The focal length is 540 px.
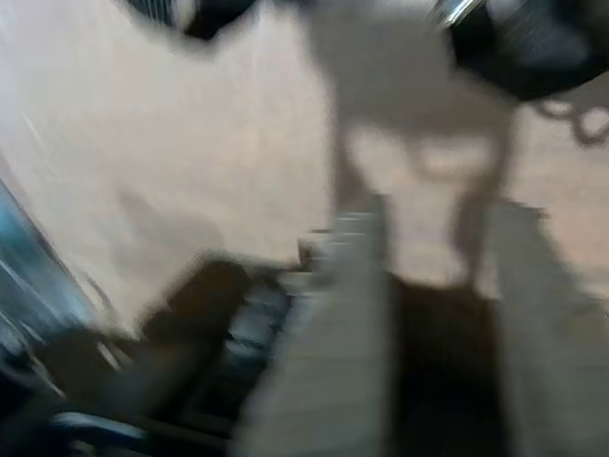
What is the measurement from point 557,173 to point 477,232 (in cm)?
7.3

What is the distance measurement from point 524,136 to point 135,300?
0.431 meters

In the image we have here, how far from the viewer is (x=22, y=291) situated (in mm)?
612

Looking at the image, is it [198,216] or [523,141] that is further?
[198,216]

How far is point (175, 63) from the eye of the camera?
0.402 m

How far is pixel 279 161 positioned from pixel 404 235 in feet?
0.354

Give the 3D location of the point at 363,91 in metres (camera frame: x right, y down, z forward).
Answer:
(0.039, -0.089, 0.349)

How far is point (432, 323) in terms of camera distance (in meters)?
0.434

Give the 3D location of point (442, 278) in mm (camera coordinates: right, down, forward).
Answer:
(107, 39, 404)

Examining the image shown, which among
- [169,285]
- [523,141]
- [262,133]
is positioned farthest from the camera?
[169,285]

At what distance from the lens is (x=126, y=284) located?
578 mm

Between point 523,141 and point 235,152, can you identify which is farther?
point 235,152

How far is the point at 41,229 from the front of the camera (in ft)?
1.898

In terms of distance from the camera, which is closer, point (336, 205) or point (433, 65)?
point (433, 65)

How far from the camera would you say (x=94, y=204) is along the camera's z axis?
0.530 m

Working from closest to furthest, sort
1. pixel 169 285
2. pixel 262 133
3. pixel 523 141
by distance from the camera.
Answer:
1. pixel 523 141
2. pixel 262 133
3. pixel 169 285

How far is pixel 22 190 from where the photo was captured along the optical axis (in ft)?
1.834

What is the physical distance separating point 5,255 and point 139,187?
0.627 ft

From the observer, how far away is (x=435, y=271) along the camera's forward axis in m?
0.404

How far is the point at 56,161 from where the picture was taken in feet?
1.694

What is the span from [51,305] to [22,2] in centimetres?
32.2

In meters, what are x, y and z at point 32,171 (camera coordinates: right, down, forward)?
(-0.246, -0.051, 0.540)

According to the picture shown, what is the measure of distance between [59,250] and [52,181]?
0.090m
